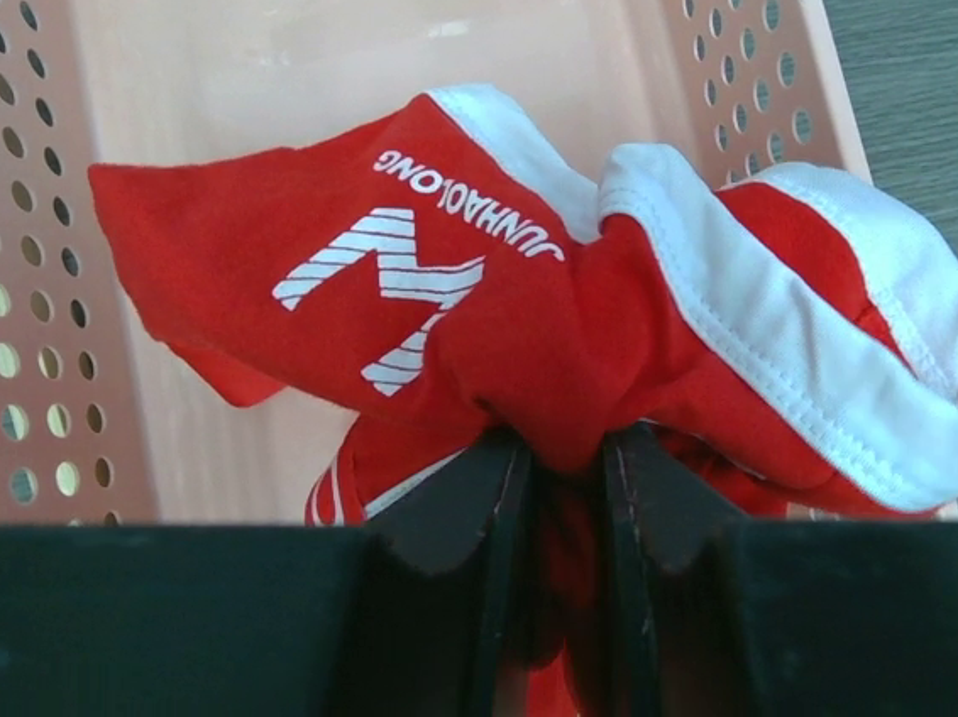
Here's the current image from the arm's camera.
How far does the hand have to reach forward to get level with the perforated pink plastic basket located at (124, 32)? 139 mm or so.
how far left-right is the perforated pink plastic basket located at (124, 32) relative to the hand 144 mm to the left to line up with the perforated pink plastic basket located at (124, 32).
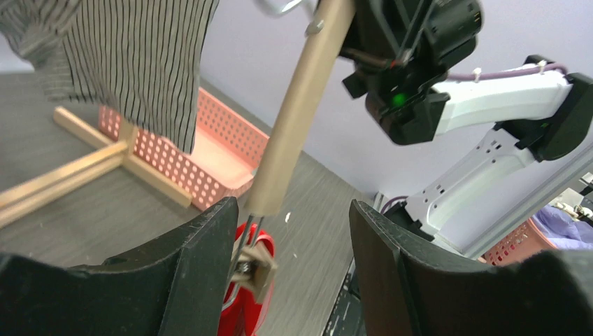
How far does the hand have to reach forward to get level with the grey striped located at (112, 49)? 157 mm or so.
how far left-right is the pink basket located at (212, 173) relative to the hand 126 mm to the left to line up with the pink basket located at (212, 173).
